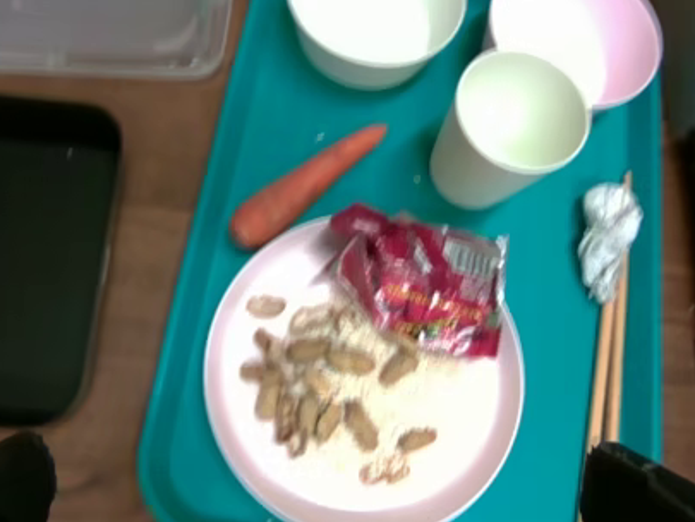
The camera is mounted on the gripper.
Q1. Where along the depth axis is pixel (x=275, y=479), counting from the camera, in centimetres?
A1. ~30.5 centimetres.

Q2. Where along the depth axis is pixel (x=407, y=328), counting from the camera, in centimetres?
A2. ~33.1 centimetres.

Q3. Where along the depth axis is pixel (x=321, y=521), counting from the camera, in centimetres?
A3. ~30.0 centimetres.

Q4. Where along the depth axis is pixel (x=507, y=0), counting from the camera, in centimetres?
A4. ~38.4 centimetres.

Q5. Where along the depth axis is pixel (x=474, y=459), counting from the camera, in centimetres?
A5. ~32.2 centimetres.

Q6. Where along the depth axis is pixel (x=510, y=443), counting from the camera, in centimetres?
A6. ~32.0 centimetres.

